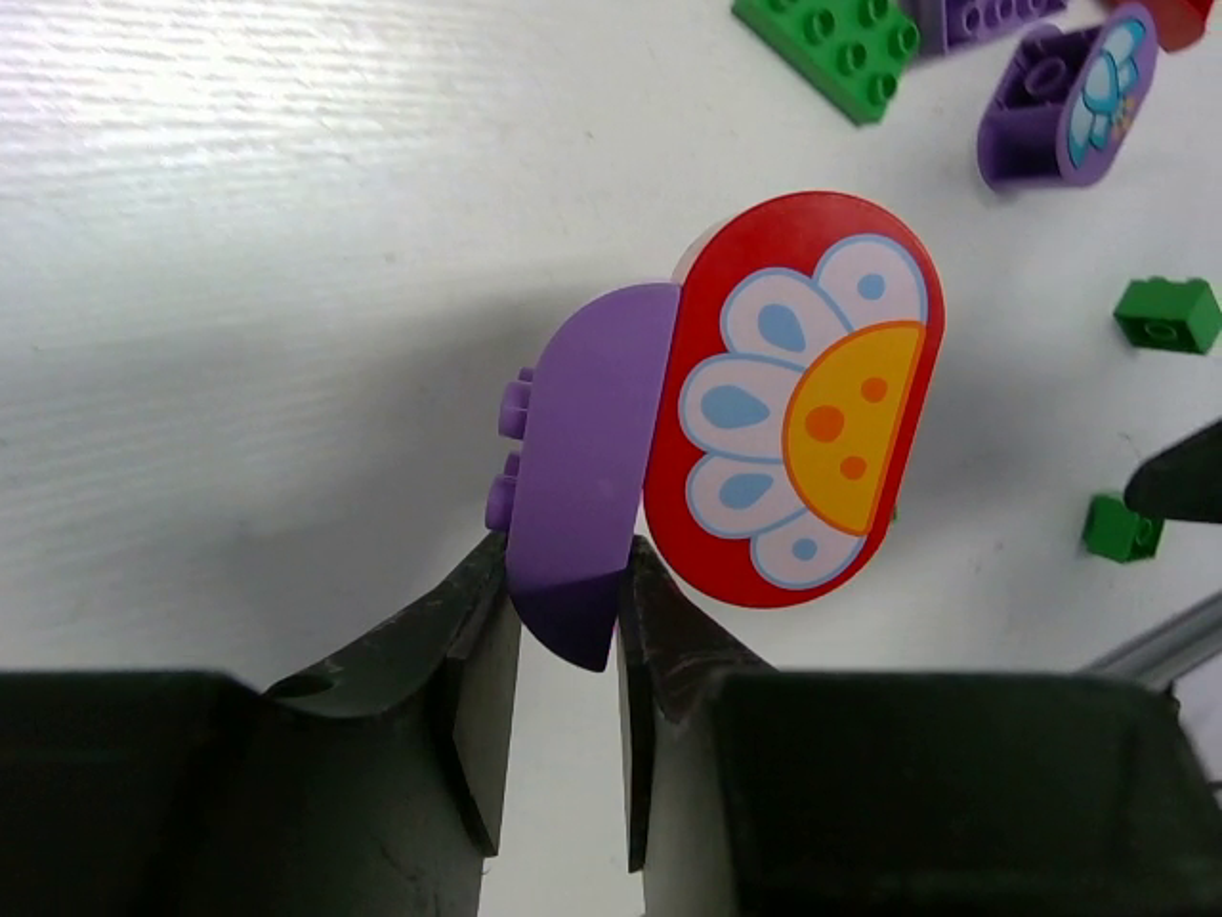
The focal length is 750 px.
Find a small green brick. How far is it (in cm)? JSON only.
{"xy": [1159, 314], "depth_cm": 33.8}
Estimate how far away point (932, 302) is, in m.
0.109
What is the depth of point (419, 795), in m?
0.069
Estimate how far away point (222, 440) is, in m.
0.180
